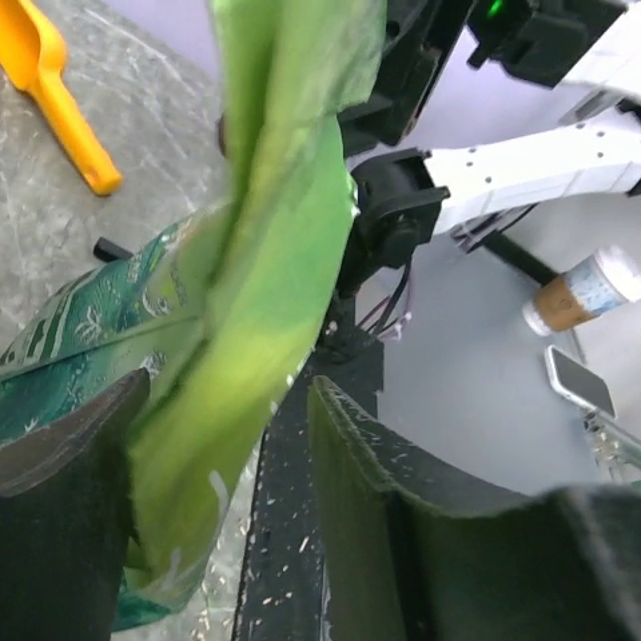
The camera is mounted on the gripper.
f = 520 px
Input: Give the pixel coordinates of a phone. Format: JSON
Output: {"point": [580, 381]}
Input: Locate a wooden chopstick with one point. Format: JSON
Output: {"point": null}
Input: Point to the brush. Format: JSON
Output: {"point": null}
